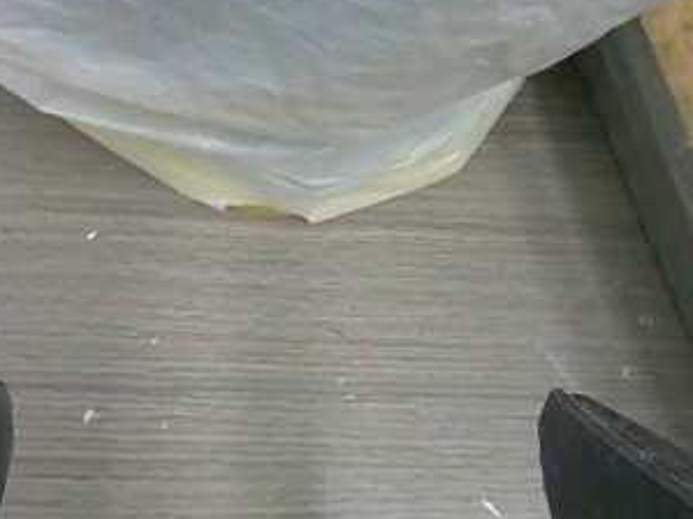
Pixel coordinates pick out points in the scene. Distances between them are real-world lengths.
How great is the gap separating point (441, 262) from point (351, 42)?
151mm

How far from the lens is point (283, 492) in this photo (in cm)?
30.1

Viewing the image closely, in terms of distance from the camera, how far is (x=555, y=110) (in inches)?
14.32

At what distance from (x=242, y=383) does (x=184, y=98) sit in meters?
0.120

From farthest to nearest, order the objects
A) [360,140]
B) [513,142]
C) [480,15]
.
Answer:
[513,142] → [360,140] → [480,15]

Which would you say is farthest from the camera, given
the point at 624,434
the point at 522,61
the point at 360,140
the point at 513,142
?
the point at 513,142

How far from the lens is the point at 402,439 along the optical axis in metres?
0.314

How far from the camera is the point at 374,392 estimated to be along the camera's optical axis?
1.040ft

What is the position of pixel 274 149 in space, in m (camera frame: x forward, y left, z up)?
(0.264, 0.021, 0.032)

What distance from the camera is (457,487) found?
312 millimetres

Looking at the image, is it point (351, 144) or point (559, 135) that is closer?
point (351, 144)

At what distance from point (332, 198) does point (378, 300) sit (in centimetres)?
4.3

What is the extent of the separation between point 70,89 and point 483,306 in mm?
171

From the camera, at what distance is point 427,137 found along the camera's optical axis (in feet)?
0.964

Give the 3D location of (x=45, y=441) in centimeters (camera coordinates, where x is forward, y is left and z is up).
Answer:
(29.2, 10.1, -6.1)

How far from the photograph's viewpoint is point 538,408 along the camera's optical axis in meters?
0.326

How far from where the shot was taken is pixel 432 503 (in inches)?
12.15

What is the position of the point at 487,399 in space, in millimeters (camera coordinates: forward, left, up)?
(323, -50, -50)

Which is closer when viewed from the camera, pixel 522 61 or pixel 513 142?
pixel 522 61

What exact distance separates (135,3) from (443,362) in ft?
0.593

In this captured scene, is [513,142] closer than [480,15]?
No

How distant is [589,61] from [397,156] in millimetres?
102

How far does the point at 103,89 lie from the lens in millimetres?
221
